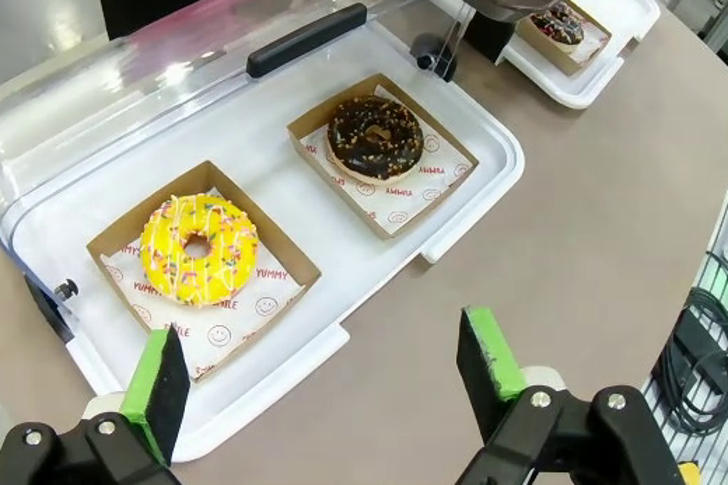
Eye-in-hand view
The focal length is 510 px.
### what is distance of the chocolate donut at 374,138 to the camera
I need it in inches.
It's about 18.8 in away.

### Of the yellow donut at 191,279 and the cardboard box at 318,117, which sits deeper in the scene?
I'd go with the cardboard box.

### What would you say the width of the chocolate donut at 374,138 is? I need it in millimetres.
It's about 92 mm across.

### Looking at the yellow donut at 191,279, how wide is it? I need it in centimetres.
9.3 cm or so.

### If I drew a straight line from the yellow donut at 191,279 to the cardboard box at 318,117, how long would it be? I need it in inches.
That's roughly 7.9 in.

